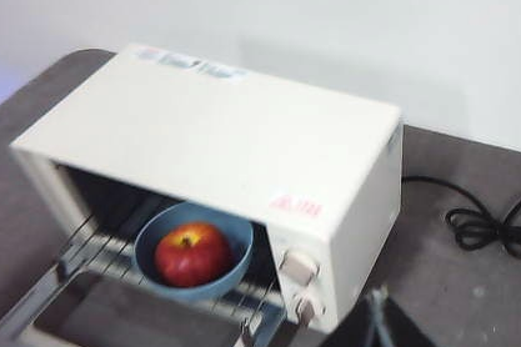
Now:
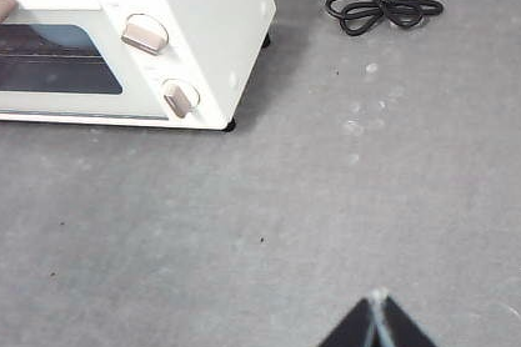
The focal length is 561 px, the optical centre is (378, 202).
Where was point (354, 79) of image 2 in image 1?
[460, 300]
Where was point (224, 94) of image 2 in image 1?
[344, 305]
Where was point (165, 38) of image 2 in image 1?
[315, 271]
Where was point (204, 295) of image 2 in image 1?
out of view
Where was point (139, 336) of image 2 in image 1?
out of view
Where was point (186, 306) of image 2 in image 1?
out of view
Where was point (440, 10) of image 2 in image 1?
out of view
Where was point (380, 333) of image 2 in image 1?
on the gripper
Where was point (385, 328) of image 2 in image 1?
on the gripper
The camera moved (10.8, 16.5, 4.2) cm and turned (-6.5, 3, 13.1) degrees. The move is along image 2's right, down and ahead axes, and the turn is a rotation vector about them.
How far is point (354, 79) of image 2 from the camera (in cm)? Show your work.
In image 1: (460, 300)
Lens distortion: small
Without the rotation = (460, 300) rotated by (6.5, -3, -13.1) degrees = (442, 218)
Parallax in y = 218 − 79 = 139 px
Pixels from centre = 218 − 202 = 16 px
Depth = (focal length × move down − pixels from centre × move ahead) / parallax = (561 × 16.5 − 16 × 4.2) / 139 = (9256.5 − 67.2) / 139 = 9189.3 / 139 = 66.1 cm
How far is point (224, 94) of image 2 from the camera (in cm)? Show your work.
In image 1: (344, 305)
Lens distortion: small
Without the rotation = (344, 305) rotated by (6.5, -3, -13.1) degrees = (332, 249)
Parallax in y = 249 − 94 = 155 px
Pixels from centre = 249 − 202 = 47 px
Depth = (focal length × move down − pixels from centre × move ahead) / parallax = (561 × 16.5 − 47 × 4.2) / 155 = (9256.5 − 197.4) / 155 = 9059.1 / 155 = 58.4 cm
